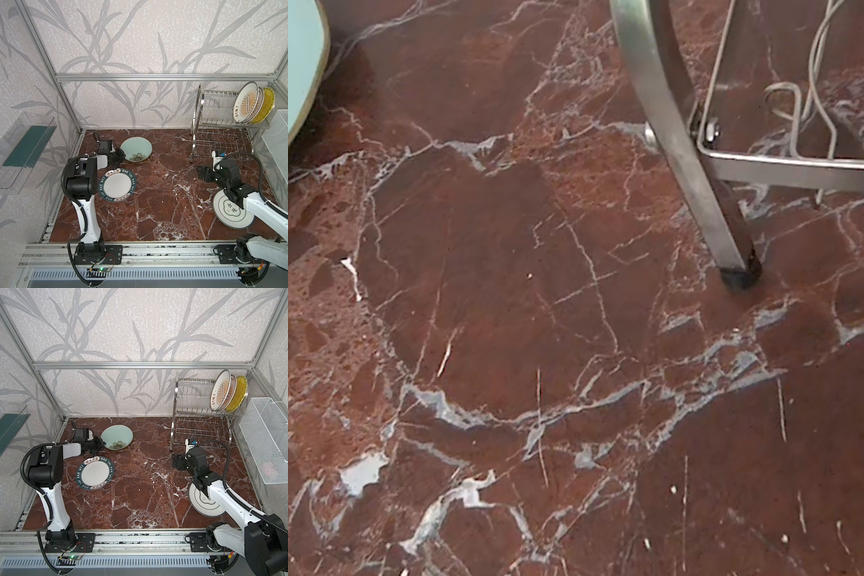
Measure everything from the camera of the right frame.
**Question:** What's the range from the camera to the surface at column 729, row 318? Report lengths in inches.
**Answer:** 10.6 in

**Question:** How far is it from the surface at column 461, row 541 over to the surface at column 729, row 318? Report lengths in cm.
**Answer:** 12.6 cm

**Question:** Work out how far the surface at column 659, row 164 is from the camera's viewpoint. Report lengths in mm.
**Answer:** 312 mm

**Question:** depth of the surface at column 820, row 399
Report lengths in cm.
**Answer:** 24.3 cm

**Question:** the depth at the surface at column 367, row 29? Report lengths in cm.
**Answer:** 43.7 cm

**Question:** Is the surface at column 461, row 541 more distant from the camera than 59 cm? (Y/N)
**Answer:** N

